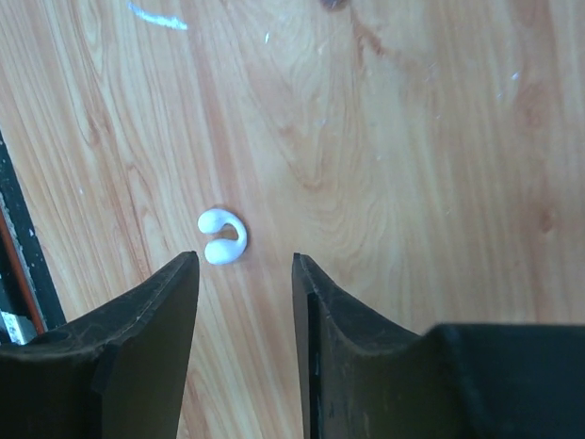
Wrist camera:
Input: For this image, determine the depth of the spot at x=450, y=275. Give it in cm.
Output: 19.6 centimeters
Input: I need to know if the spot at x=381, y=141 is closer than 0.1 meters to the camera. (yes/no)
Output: no
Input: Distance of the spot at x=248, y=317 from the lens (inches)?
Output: 8.5 inches
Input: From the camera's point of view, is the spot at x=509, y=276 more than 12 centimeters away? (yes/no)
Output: yes
